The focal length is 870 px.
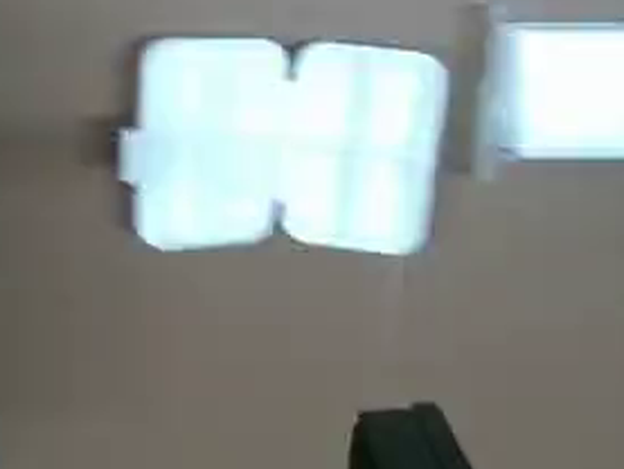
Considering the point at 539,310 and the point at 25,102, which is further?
the point at 539,310

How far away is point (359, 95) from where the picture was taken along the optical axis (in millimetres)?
453

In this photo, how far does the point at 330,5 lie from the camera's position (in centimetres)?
44.3

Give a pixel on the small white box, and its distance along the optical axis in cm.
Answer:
(595, 91), 46.4 cm

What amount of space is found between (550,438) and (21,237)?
1.155 ft

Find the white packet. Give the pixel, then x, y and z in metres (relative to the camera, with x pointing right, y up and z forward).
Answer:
[287,147], at (-0.014, 0.046, 0.458)

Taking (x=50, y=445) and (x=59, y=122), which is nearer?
(x=59, y=122)

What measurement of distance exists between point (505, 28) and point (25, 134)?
0.255 m

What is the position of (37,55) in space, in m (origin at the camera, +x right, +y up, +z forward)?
(-0.140, 0.091, 0.425)

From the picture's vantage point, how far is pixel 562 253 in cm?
52.8

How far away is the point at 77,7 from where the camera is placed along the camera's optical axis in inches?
16.52

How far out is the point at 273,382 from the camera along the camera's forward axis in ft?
1.732

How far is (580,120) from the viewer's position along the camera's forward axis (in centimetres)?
46.8

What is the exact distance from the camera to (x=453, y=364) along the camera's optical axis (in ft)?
1.790

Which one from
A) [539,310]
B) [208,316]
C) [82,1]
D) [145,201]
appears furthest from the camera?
[539,310]

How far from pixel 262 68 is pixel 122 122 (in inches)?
3.11

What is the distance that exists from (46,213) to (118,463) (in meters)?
0.167

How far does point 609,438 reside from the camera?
23.21 inches

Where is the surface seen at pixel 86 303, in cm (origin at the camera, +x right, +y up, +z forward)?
(-12.7, -3.8, 48.5)
